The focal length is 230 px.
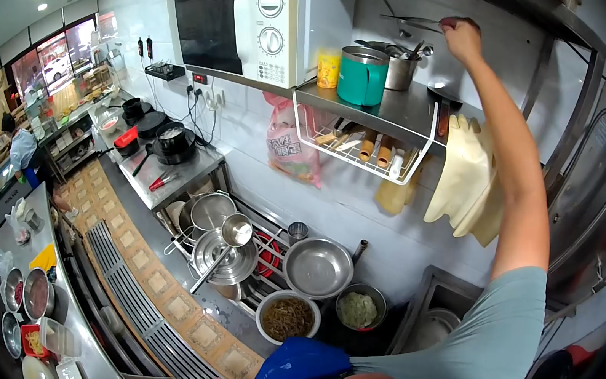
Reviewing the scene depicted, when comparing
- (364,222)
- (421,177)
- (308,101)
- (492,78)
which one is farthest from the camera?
(364,222)

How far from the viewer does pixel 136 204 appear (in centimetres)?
196.7

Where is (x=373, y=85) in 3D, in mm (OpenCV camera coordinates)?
(141, -200, 412)

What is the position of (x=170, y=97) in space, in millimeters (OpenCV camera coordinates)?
(-960, -637, 1397)

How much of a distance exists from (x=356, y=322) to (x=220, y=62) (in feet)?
5.776

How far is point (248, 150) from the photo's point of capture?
50.73 inches

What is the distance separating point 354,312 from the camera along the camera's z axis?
135.1 centimetres

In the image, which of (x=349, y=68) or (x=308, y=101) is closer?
(x=349, y=68)

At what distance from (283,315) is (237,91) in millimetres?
1096

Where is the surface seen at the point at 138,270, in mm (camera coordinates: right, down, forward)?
(-1340, 723, 1498)

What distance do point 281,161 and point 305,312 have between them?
0.763m

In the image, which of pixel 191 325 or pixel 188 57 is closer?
pixel 188 57

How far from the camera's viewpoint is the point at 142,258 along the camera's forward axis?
1.584 m

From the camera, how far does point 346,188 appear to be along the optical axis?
0.990 m

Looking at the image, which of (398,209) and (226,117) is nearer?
(398,209)

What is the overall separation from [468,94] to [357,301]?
4.429ft

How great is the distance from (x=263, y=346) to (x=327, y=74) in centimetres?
161.4

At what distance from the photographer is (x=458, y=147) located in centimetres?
34.9

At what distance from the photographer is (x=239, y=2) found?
0.331 meters

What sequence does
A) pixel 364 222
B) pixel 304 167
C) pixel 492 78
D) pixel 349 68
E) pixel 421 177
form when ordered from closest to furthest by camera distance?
pixel 492 78 < pixel 349 68 < pixel 421 177 < pixel 304 167 < pixel 364 222

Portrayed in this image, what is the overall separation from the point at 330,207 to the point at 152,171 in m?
1.105

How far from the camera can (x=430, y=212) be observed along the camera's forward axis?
446 millimetres

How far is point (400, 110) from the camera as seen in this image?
0.447 m
